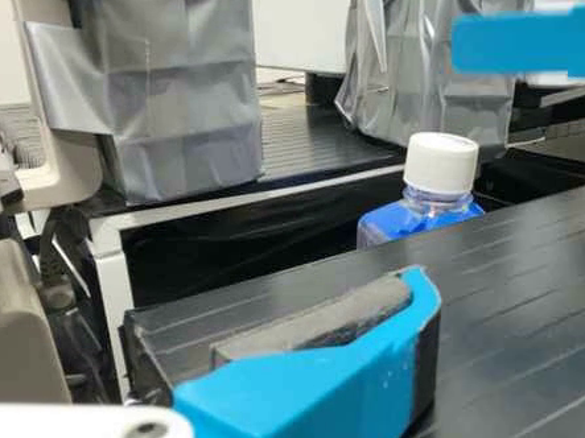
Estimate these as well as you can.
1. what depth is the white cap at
The distance from the camera to the white cap is 12.3 inches.
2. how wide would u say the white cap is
To fit around the white cap, the fingers should spread 1.5 inches.
